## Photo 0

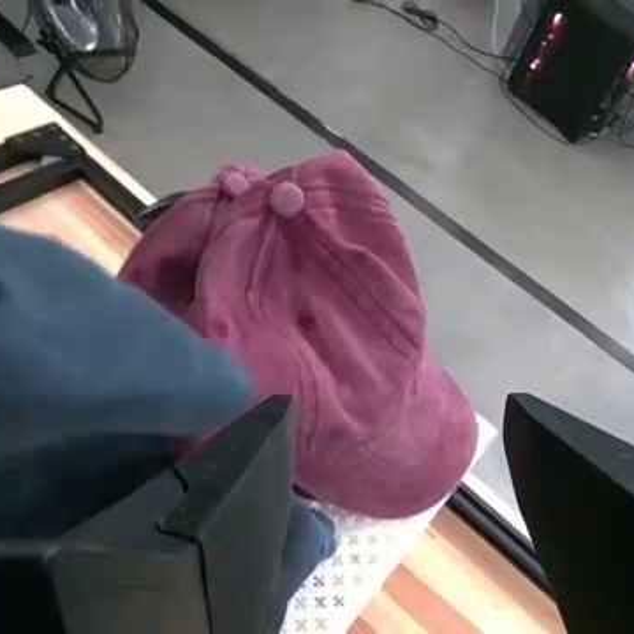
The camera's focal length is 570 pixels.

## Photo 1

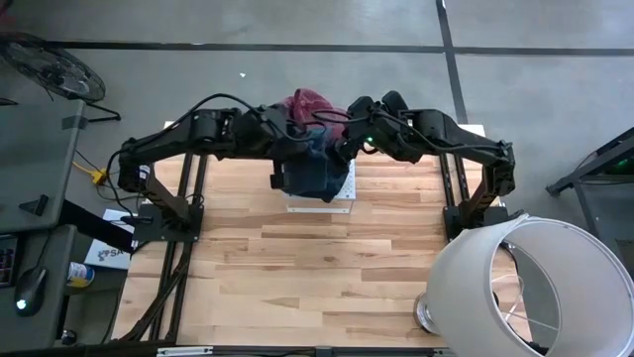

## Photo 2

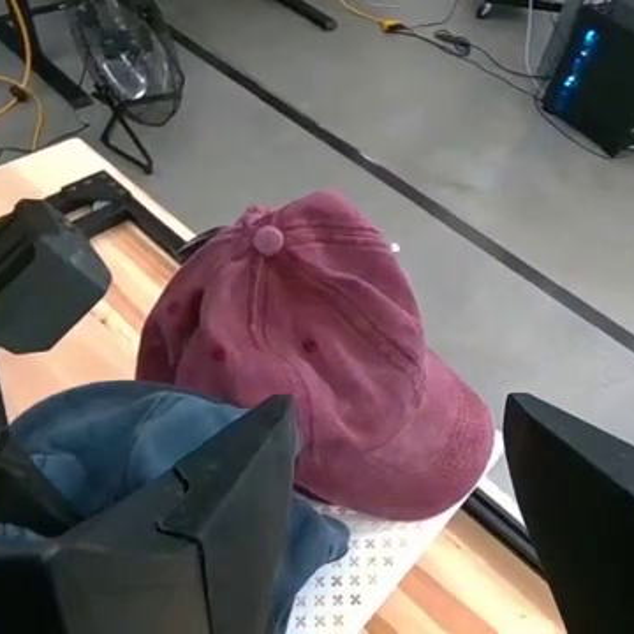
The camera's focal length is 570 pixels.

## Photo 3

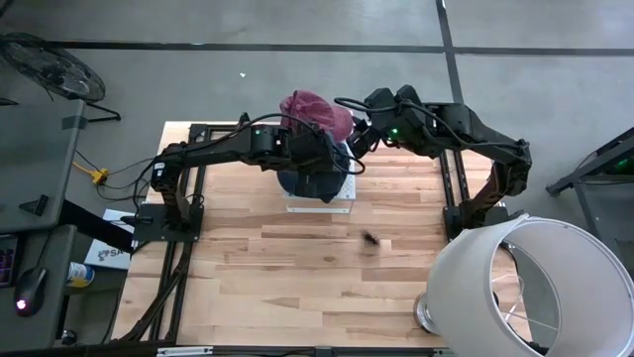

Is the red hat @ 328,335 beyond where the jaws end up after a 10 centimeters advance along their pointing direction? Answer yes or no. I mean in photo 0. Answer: yes
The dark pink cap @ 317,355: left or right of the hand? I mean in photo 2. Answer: left
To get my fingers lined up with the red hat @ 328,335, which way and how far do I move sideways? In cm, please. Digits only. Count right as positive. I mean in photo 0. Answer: -2.5
